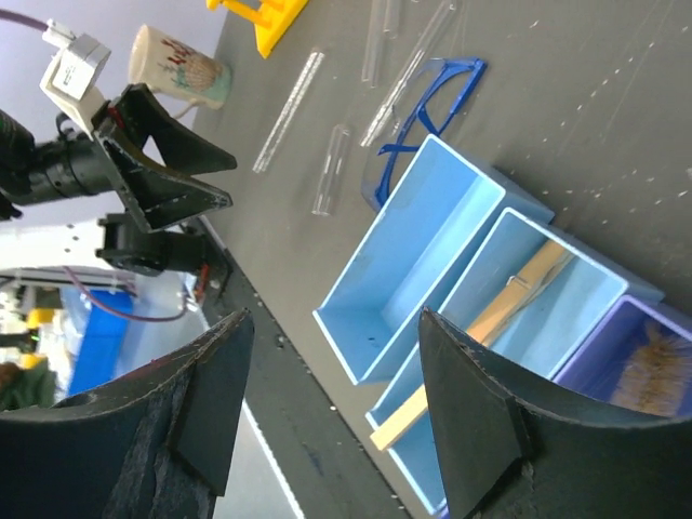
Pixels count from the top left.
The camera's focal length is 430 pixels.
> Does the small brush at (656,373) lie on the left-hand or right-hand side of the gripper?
right
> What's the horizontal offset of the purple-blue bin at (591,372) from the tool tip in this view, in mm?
138 mm to the right
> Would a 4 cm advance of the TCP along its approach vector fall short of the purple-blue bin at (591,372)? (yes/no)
no
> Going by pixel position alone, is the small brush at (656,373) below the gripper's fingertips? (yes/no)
yes
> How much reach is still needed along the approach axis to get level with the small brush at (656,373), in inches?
~0.4 in
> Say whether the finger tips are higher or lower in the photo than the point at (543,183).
lower
